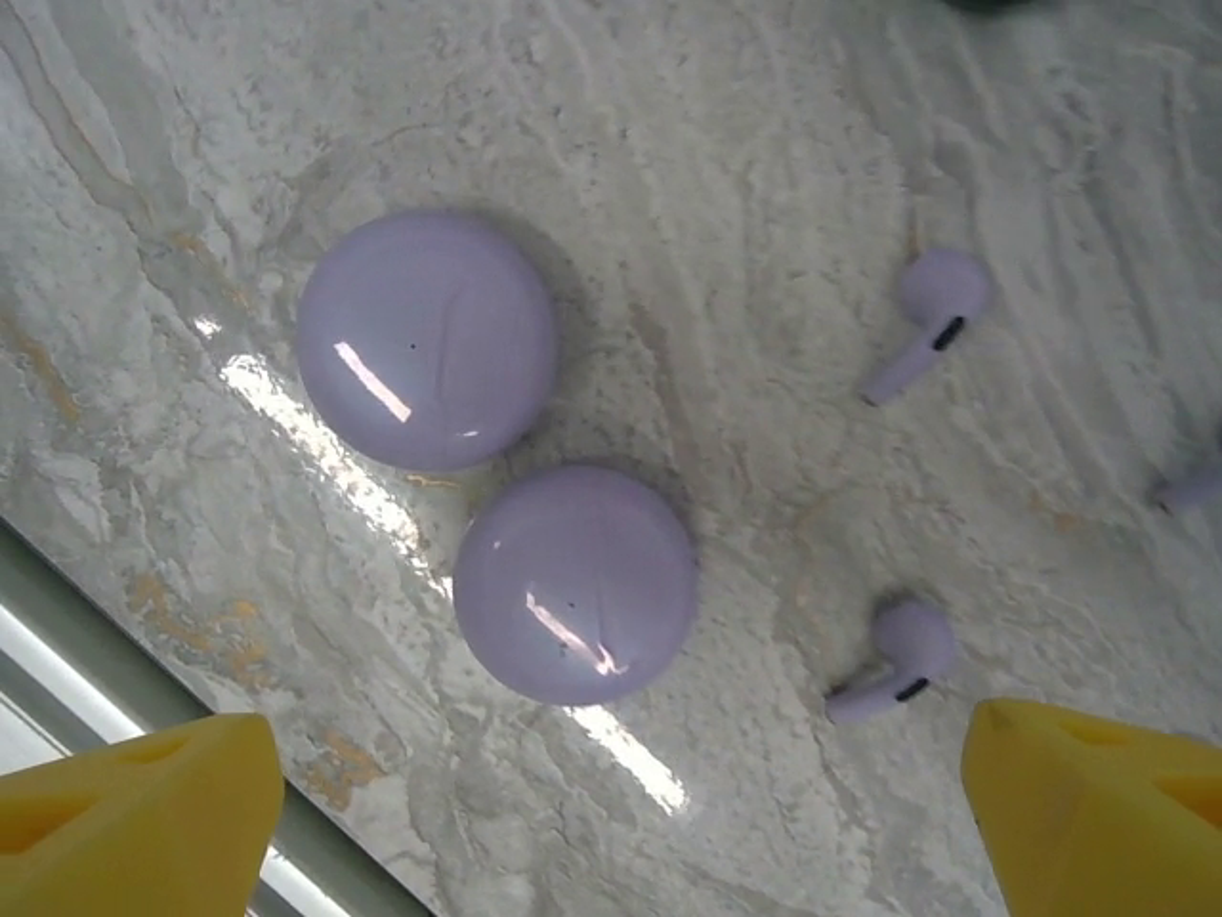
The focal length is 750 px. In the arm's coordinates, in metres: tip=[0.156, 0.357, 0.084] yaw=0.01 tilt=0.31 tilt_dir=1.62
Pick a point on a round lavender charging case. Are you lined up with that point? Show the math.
Round lavender charging case: pixel (426, 316)
Going straight down, the gripper lands at: (622, 608)
Gap right in the image ≈ -0.035 m
Gap up in the image ≈ 0.056 m
Image right, in the arm's axes = (cos(yaw), sin(yaw)) = (cos(0.01), sin(0.01)) = (1.000, 0.010)
Image up, in the arm's axes = (-sin(yaw), cos(yaw)) = (-0.010, 1.000)
Move = gap right * image right + gap up * image up = -0.035 * (1.000, 0.010) + 0.056 * (-0.010, 1.000) = (-0.036, 0.056) m
Target = tip + move = (0.156, 0.357) + (-0.036, 0.056) = (0.120, 0.413) m
Length of the move = sqrt((-0.036)^2 + 0.056^2) = 0.067 m
Lined up (within 0.02 m)? 0.067 >= 0.02, so no
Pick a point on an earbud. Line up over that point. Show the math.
Earbud: pixel (913, 639)
Going straight down, the gripper lands at: (622, 608)
Gap right in the image ≈ 0.062 m
Gap up in the image ≈ -0.012 m
Image right, in the arm's axes = (cos(yaw), sin(yaw)) = (cos(0.01), sin(0.01)) = (1.000, 0.010)
Image up, in the arm's axes = (-sin(yaw), cos(yaw)) = (-0.010, 1.000)
Move = gap right * image right + gap up * image up = 0.062 * (1.000, 0.010) + (-0.012) * (-0.010, 1.000) = (0.062, -0.011) m
Target = tip + move = (0.156, 0.357) + (0.062, -0.011) = (0.218, 0.346) m
Length of the move = sqrt(0.062^2 + (-0.011)^2) = 0.063 m
Lined up already (within 0.02 m)? 0.063 >= 0.02, so no
